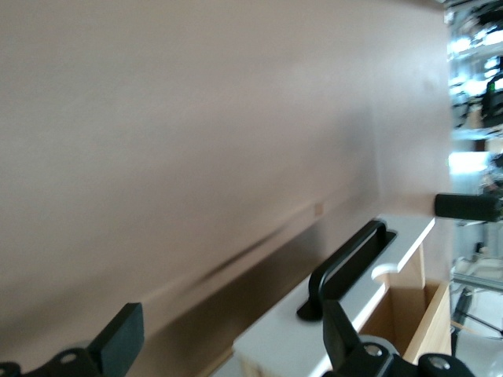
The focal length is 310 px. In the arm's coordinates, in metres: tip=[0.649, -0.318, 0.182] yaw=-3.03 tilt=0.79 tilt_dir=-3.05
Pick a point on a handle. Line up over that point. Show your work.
Handle: pixel (350, 258)
Spot straight below the gripper: (107, 245)
Gap right in the picture ≈ 0.214 m
Gap up in the picture ≈ -0.036 m
Picture right, in the arm's axes = (cos(yaw), sin(yaw)) = (cos(-3.03), sin(-3.03)) = (-0.994, -0.111)
Picture up, in the arm's axes = (-sin(yaw), cos(yaw)) = (0.111, -0.994)
Move = gap right * picture right + gap up * picture up = 0.214 * (-0.994, -0.111) + (-0.036) * (0.111, -0.994) = (-0.217, 0.012) m
Goal = tip + move = (0.649, -0.318) + (-0.217, 0.012) = (0.432, -0.306) m
Distance to move = sqrt((-0.217)^2 + 0.012^2) = 0.217 m
Lined up before moving (within 0.02 m)? 0.217 >= 0.02, so no
